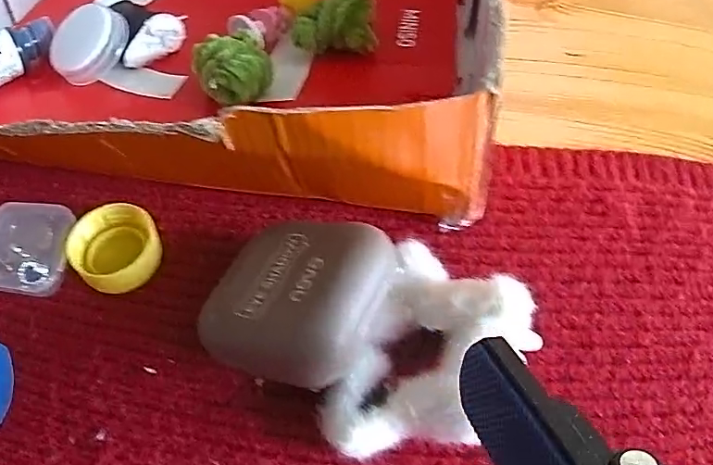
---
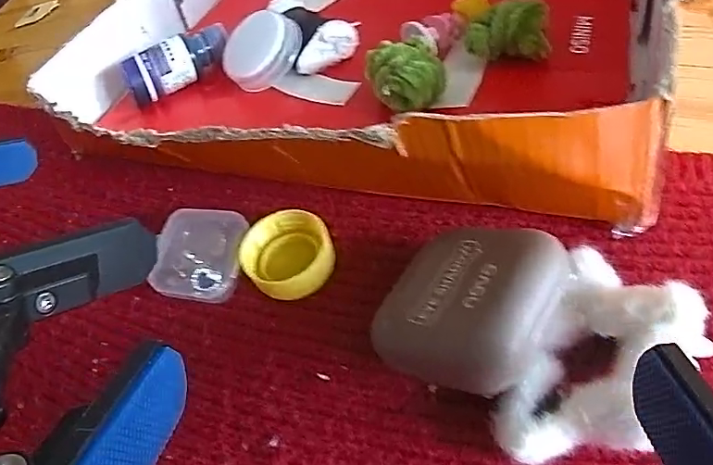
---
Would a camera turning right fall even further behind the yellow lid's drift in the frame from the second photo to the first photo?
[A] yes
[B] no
A
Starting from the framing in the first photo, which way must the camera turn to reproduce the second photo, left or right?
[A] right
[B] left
B
